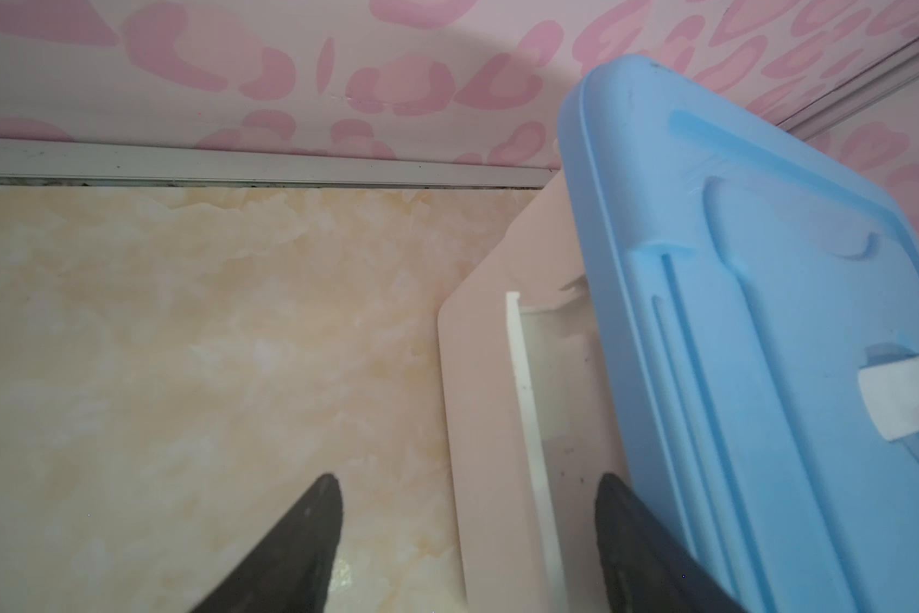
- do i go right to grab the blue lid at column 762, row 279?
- yes
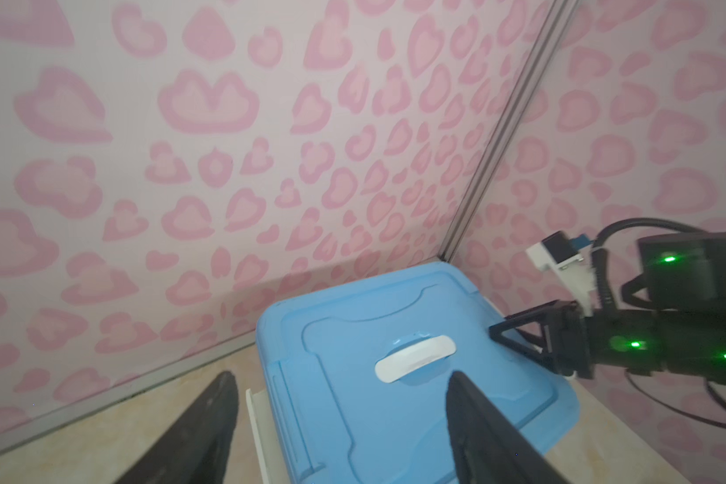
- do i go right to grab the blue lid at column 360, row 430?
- yes
